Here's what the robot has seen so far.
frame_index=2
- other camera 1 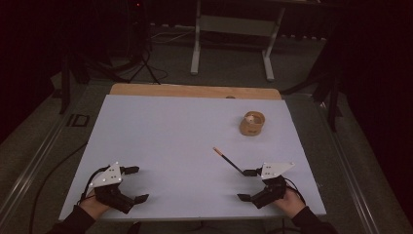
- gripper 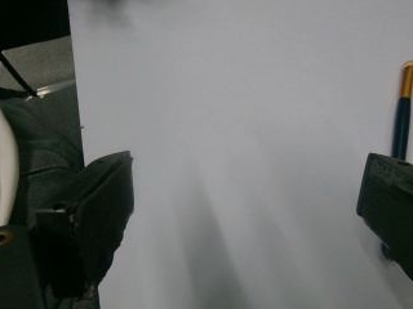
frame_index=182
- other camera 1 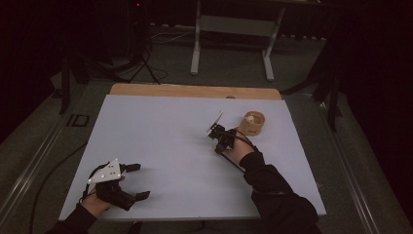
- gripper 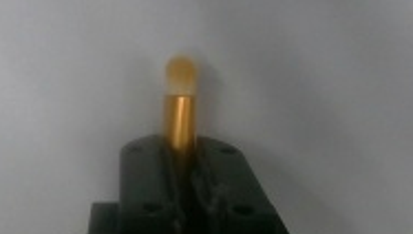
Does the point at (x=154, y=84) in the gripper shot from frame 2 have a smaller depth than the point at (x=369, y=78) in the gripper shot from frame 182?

no

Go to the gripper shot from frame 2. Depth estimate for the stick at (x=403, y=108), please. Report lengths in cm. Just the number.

17.3

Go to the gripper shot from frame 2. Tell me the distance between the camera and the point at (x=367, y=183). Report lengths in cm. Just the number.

8.7

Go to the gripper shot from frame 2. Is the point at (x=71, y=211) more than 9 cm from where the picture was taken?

no

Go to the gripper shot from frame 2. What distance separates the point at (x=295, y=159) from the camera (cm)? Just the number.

17.0

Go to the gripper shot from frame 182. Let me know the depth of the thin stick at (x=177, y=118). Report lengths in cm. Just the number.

10.4

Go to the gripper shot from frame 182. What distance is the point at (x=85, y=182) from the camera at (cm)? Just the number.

11.3

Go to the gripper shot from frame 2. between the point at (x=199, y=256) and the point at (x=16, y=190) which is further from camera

point at (x=16, y=190)

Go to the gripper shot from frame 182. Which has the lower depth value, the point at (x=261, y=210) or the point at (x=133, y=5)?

point at (x=261, y=210)

